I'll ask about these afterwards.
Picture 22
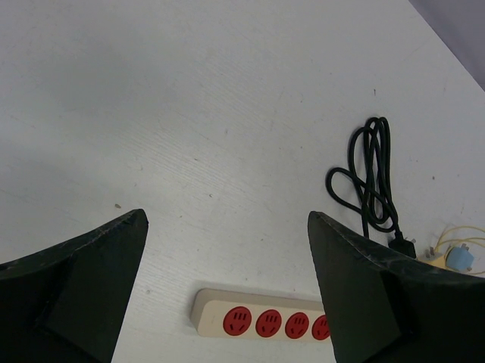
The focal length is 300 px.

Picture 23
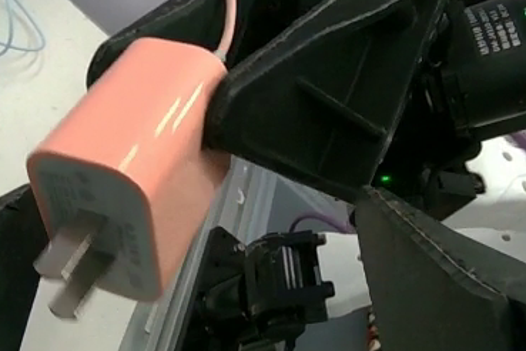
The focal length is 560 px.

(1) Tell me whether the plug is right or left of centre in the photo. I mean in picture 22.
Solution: right
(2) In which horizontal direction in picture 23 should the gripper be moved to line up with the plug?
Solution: left
